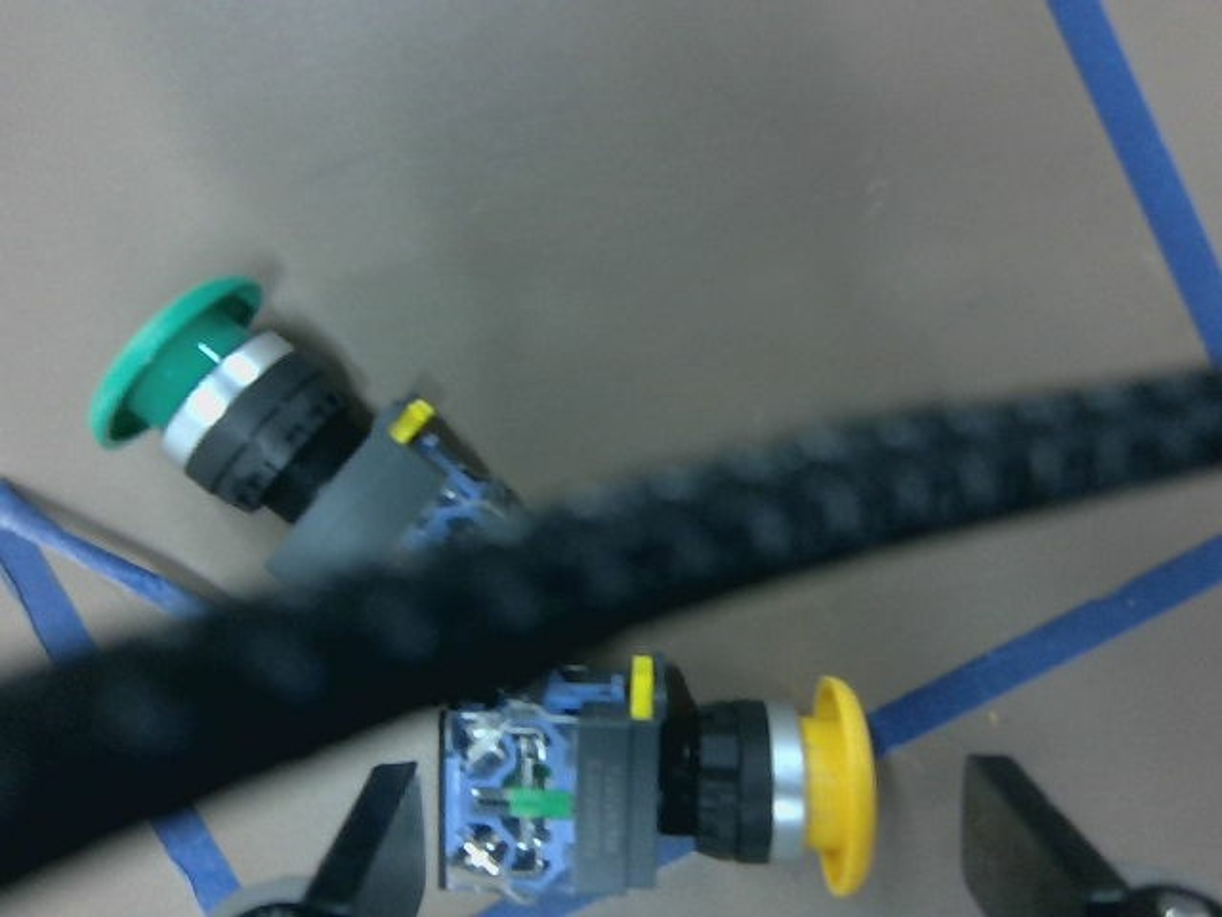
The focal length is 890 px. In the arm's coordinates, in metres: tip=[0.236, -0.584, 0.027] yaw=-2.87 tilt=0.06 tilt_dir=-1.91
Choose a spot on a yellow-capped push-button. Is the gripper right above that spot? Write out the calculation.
Yellow-capped push-button: pixel (659, 784)
Spot straight below the gripper: (684, 779)
Gap right in the image: about -0.004 m
Gap up in the image: about 0.001 m
Image right, in the arm's axes = (cos(yaw), sin(yaw)) = (cos(-2.87), sin(-2.87)) = (-0.963, -0.268)
Image up, in the arm's axes = (-sin(yaw), cos(yaw)) = (0.268, -0.963)
Move = gap right * image right + gap up * image up = -0.004 * (-0.963, -0.268) + 0.001 * (0.268, -0.963) = (0.004, 0.000) m
Target = tip + move = (0.236, -0.584) + (0.004, 0.000) = (0.240, -0.584) m
Length of the move = sqrt(0.004^2 + 0.000^2) = 0.004 m
Lined up (within 0.02 m)? 0.004 < 0.02, so yes
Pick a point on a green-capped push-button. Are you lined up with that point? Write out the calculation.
Green-capped push-button: pixel (251, 430)
Spot straight below the gripper: (684, 779)
Gap right in the image: about -0.074 m
Gap up in the image: about 0.064 m
Image right, in the arm's axes = (cos(yaw), sin(yaw)) = (cos(-2.87), sin(-2.87)) = (-0.963, -0.268)
Image up, in the arm's axes = (-sin(yaw), cos(yaw)) = (0.268, -0.963)
Move = gap right * image right + gap up * image up = -0.074 * (-0.963, -0.268) + 0.064 * (0.268, -0.963) = (0.088, -0.042) m
Target = tip + move = (0.236, -0.584) + (0.088, -0.042) = (0.324, -0.626) m
Length of the move = sqrt(0.088^2 + (-0.042)^2) = 0.098 m
Lined up (within 0.02 m)? 0.098 >= 0.02, so no
